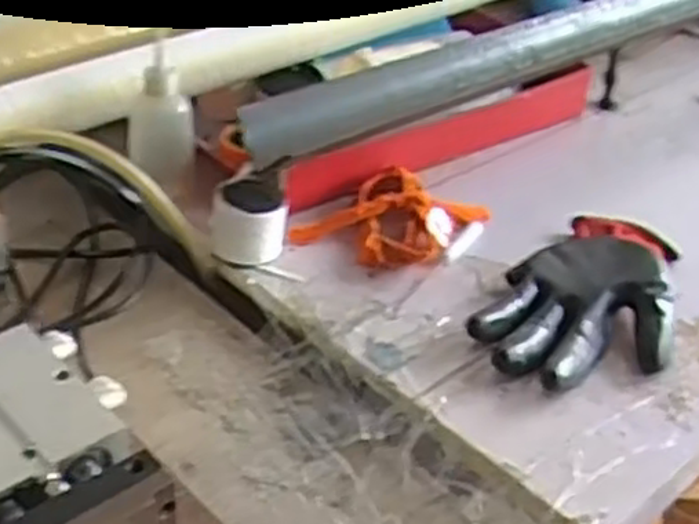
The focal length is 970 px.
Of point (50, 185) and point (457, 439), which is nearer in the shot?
point (457, 439)

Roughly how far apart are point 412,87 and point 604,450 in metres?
0.35

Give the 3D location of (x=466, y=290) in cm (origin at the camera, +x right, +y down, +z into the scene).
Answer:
(8.4, 2.0, 69.6)

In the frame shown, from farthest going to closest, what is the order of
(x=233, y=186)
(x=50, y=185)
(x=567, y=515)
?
1. (x=50, y=185)
2. (x=233, y=186)
3. (x=567, y=515)

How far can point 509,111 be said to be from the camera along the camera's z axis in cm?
86.3

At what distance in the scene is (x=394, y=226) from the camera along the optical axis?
2.391 ft

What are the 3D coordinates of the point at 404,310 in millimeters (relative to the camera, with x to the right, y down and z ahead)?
(38, 34, 671)

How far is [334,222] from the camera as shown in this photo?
73.9cm

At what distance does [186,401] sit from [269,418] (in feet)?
0.18

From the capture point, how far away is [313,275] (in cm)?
69.2

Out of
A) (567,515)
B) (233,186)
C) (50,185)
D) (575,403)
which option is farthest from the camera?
(50,185)

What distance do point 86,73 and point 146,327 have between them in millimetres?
205

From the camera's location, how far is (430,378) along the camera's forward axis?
613 mm

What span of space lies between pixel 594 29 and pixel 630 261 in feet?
1.08

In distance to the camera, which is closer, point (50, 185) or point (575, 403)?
point (575, 403)

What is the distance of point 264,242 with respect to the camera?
2.275 ft

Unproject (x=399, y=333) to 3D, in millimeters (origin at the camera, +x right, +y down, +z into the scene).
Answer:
(33, 47, 647)

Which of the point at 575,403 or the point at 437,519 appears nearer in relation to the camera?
the point at 437,519

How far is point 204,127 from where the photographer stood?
0.86 m

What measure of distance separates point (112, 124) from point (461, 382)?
33.8 centimetres

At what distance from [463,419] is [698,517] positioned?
10.67 inches

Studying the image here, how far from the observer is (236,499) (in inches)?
21.61

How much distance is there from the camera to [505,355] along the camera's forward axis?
61.0 cm
